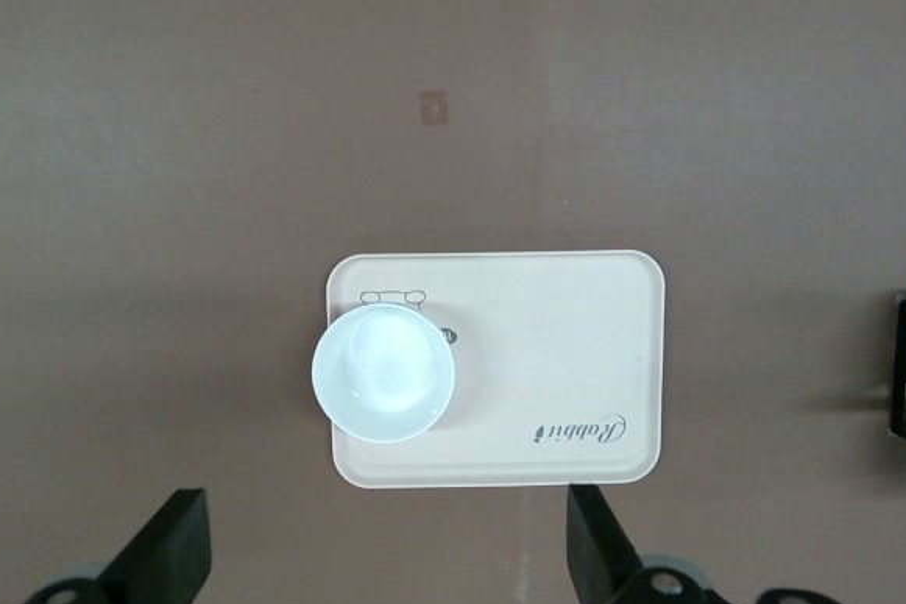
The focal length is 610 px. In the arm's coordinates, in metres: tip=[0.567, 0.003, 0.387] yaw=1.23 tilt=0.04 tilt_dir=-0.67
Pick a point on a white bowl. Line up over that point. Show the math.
White bowl: pixel (384, 367)
Going straight down, the gripper lands at: (423, 283)
Offset right in the image ≈ -0.036 m
Offset up in the image ≈ -0.072 m
Image right, in the arm's axes = (cos(yaw), sin(yaw)) = (cos(1.23), sin(1.23)) = (0.334, 0.942)
Image up, in the arm's axes = (-sin(yaw), cos(yaw)) = (-0.942, 0.334)
Move = offset right × image right + offset up × image up = -0.036 × (0.334, 0.942) + (-0.072) × (-0.942, 0.334) = (0.056, -0.058) m
New position = tip + move = (0.567, 0.003) + (0.056, -0.058) = (0.623, -0.055) m
Distance to move = √(0.056² + (-0.058)²) = 0.081 m
Lined up before moving (within 0.02 m)? 0.081 ≥ 0.02, so no
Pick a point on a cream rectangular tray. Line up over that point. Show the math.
Cream rectangular tray: pixel (554, 333)
Going straight down, the gripper lands at: (423, 283)
Offset right in the image ≈ 0.120 m
Offset up in the image ≈ -0.048 m
Image right, in the arm's axes = (cos(yaw), sin(yaw)) = (cos(1.23), sin(1.23)) = (0.334, 0.942)
Image up, in the arm's axes = (-sin(yaw), cos(yaw)) = (-0.942, 0.334)
Move = offset right × image right + offset up × image up = 0.120 × (0.334, 0.942) + (-0.048) × (-0.942, 0.334) = (0.085, 0.097) m
New position = tip + move = (0.567, 0.003) + (0.085, 0.097) = (0.652, 0.100) m
Distance to move = √(0.085² + 0.097²) = 0.129 m
Lined up before moving (within 0.02 m)? 0.129 ≥ 0.02, so no
